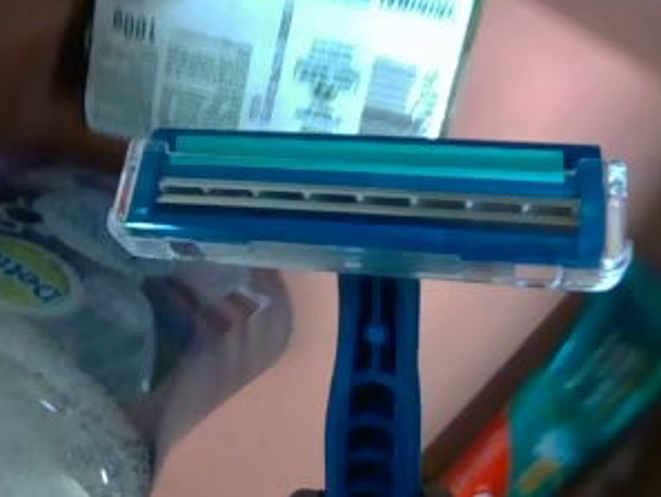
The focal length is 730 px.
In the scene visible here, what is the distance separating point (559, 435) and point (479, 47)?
3.93 inches

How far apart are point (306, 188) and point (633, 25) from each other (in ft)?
0.301

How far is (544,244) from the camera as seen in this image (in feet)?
0.235

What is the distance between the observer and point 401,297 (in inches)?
3.26

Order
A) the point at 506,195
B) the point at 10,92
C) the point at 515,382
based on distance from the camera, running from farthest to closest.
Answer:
1. the point at 515,382
2. the point at 10,92
3. the point at 506,195

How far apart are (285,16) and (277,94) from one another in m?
0.017

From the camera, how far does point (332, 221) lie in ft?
0.247

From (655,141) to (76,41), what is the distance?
0.480 feet

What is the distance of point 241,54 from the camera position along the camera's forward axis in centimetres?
16.7

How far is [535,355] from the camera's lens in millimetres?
192

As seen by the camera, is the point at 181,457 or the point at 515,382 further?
the point at 181,457

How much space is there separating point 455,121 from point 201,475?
13.1cm

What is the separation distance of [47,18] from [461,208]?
5.24 inches

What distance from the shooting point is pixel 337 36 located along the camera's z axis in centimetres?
16.1

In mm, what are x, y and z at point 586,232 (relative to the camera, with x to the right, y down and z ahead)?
(26, -2, 72)

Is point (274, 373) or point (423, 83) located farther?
point (274, 373)

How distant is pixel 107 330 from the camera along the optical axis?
0.429 ft

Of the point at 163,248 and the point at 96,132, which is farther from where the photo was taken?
the point at 96,132

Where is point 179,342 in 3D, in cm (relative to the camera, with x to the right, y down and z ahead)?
(-3.1, 1.9, 14.7)

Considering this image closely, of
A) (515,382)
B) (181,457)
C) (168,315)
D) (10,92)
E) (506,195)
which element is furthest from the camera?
(181,457)

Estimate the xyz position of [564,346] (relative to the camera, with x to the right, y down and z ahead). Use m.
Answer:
(0.060, 0.025, 0.182)

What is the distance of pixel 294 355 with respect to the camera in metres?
0.209

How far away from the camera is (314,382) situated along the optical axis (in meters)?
0.209
